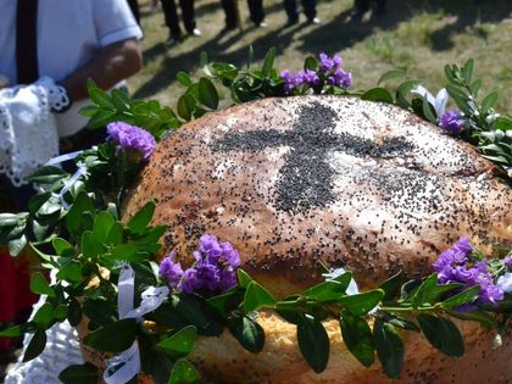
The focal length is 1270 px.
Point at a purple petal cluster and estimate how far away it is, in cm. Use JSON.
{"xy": [204, 267], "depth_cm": 82.2}
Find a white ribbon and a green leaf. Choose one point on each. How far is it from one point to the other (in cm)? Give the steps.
White ribbon: at (127, 310), depth ≈ 81.3 cm
Green leaf: at (313, 343), depth ≈ 80.3 cm
Difference across the image ≈ 12.2 cm
Depth difference = 81.3 − 80.3 = 1.0 cm
Straight-line distance = √(difference across the image² + depth difference²) = √(12.2² + 1.0²) = 12.2 cm
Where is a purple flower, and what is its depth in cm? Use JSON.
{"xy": [467, 273], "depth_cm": 83.4}
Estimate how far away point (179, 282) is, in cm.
83.1
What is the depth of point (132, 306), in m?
0.816
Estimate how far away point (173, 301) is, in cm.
81.8
